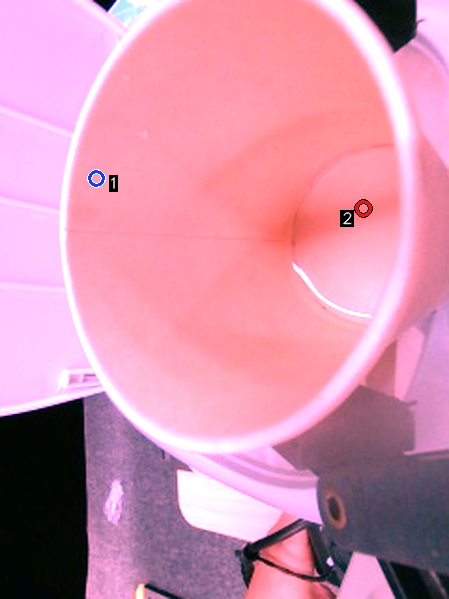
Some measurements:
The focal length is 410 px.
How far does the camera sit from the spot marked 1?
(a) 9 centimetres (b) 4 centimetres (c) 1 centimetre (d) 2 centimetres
a
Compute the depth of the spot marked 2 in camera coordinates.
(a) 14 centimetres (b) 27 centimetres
a
